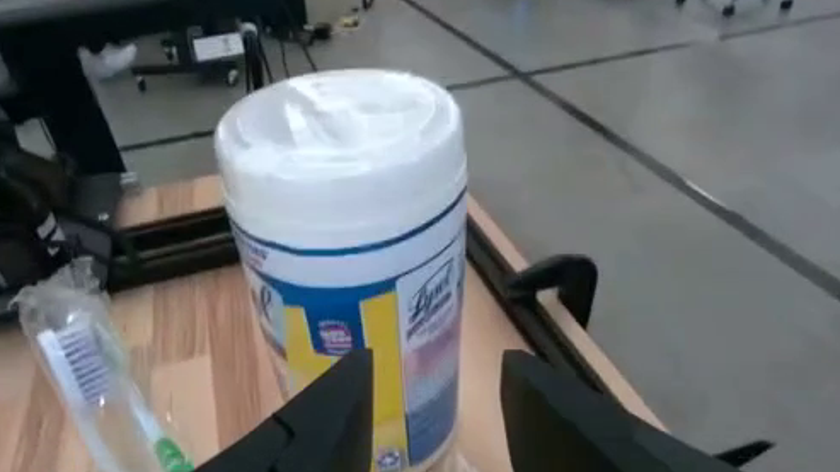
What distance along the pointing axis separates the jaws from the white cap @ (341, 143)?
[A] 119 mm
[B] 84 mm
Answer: A
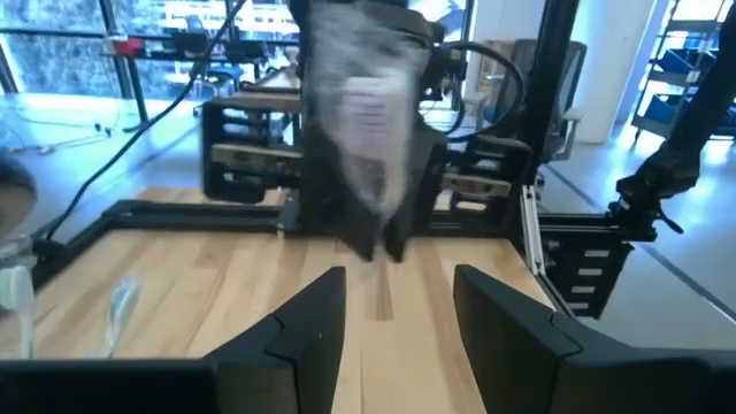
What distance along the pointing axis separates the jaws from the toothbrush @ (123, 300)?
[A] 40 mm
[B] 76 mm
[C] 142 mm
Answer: C
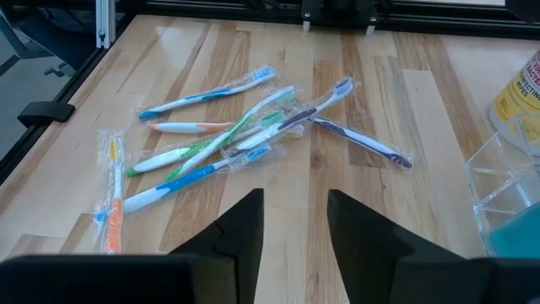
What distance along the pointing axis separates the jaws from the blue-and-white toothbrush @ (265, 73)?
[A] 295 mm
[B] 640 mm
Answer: A
